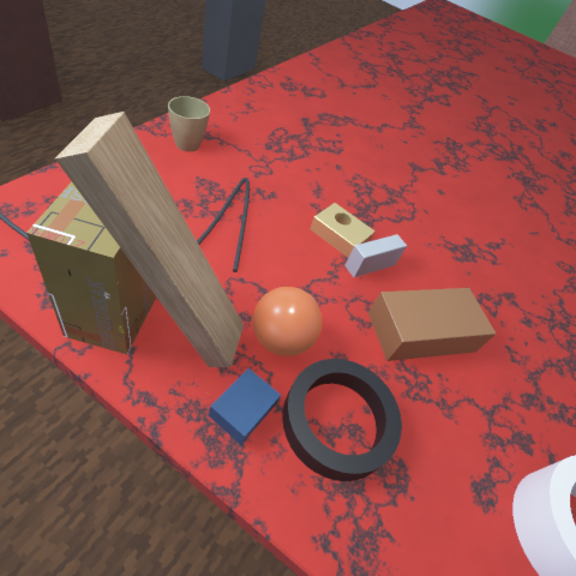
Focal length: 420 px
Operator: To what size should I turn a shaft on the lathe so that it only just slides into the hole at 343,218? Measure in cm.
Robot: Around 2.3 centimeters.
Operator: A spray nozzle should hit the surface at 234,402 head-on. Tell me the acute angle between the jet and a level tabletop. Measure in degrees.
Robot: Around 90 degrees.
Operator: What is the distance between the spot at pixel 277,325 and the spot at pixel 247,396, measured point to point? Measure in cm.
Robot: Around 6.7 centimeters.
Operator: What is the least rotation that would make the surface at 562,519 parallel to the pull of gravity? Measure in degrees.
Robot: Around 89 degrees.
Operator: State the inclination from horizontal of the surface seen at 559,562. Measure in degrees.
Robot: Around 90 degrees.
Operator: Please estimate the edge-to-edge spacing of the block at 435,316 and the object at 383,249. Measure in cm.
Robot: Around 5.1 centimeters.
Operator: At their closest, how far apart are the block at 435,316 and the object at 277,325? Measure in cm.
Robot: Around 7.6 centimeters.
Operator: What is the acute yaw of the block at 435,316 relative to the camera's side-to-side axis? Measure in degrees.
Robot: Around 13 degrees.
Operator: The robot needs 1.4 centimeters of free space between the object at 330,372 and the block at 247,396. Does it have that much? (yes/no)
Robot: No.
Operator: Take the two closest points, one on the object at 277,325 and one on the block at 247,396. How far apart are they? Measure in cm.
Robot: Around 2.6 centimeters.
